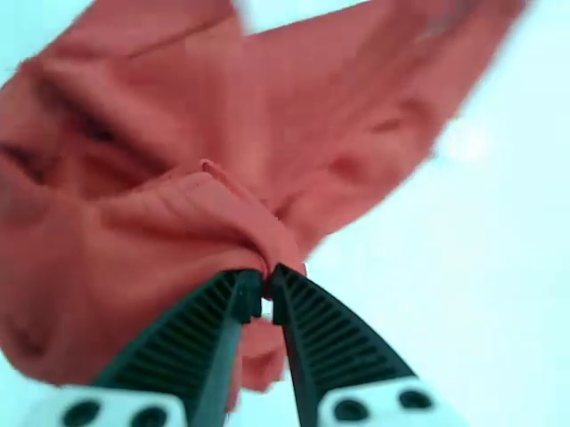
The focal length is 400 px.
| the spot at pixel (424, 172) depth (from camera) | 18.6 cm |
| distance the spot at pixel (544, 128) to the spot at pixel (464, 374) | 12.4 cm |
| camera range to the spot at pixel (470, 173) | 18.4 cm |
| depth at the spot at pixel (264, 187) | 17.4 cm |
